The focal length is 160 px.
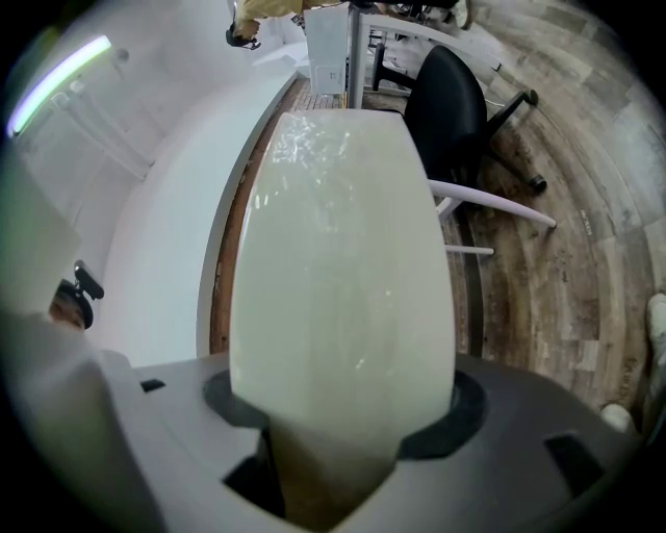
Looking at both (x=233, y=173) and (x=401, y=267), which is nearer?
(x=401, y=267)

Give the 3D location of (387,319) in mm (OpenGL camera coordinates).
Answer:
(21, -22, -62)

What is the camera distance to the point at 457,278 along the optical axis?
2.329ft

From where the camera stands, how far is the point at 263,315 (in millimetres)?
60

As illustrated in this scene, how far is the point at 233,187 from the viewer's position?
2.572ft

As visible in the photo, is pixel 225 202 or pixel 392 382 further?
pixel 225 202

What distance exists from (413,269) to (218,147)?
56.97 inches

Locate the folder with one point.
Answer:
(338,229)

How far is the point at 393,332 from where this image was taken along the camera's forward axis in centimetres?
6.0

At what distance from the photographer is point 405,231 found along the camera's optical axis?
0.071 meters

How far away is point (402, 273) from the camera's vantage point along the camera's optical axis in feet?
0.217

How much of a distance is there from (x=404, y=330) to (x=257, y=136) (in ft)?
4.824

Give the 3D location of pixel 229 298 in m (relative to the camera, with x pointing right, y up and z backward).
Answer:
(-0.555, -0.166, -0.709)

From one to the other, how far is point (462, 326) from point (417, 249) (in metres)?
0.903

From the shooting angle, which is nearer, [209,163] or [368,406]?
[368,406]

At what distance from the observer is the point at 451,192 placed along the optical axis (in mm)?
266

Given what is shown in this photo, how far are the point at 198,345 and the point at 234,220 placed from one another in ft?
2.262

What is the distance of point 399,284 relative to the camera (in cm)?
6.5
